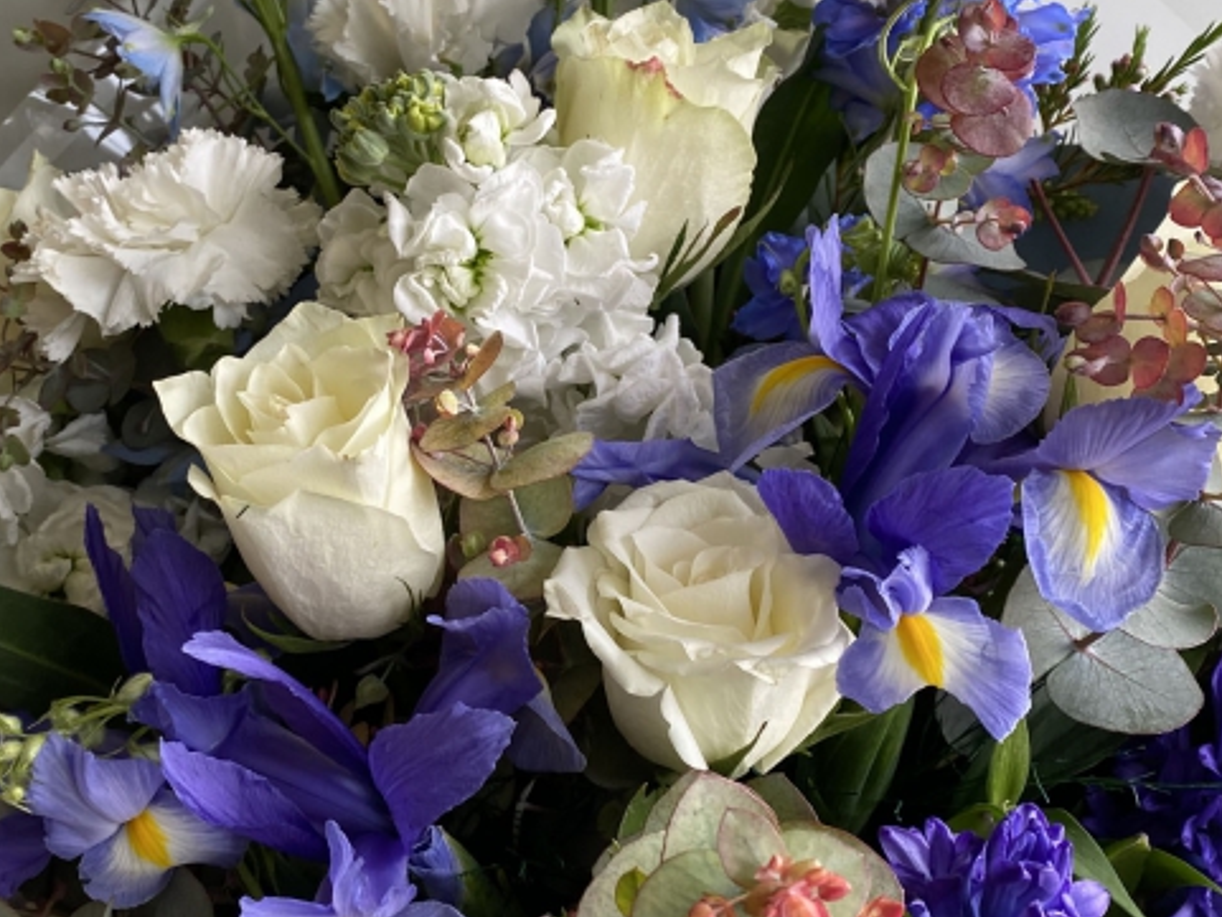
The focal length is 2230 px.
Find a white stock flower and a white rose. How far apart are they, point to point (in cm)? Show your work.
White stock flower: at (499, 255), depth ≈ 46.3 cm
White rose: at (318, 471), depth ≈ 42.3 cm
Gap across the image ≈ 5.4 cm
Depth gap = 46.3 - 42.3 = 4.0 cm
Total distance = sqrt(gap across the image^2 + depth gap^2) = sqrt(5.4^2 + 4.0^2) = 6.7 cm
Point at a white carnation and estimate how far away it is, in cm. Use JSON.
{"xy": [176, 234], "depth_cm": 49.8}
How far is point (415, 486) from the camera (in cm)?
44.4
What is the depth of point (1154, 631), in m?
0.440
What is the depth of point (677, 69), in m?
0.488
